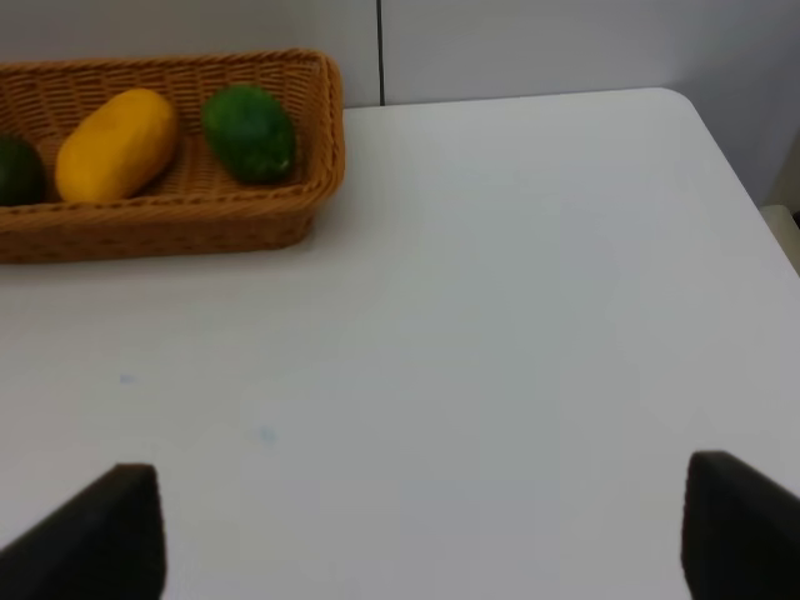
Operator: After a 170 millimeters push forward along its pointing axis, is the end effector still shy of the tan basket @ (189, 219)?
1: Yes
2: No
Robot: 1: Yes
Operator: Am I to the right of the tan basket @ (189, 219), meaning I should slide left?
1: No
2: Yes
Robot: 2: Yes
